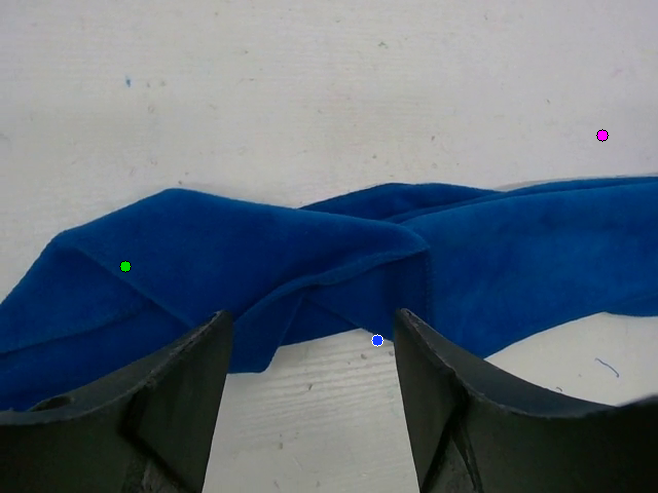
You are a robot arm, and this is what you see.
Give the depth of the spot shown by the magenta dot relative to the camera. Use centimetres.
Roughly 30.2 cm from the viewpoint.
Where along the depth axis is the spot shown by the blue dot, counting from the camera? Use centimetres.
I'd estimate 24.4 cm.
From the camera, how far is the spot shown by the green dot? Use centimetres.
It's 20.9 cm away.
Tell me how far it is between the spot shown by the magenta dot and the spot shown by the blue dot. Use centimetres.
Around 23.5 cm, point to point.
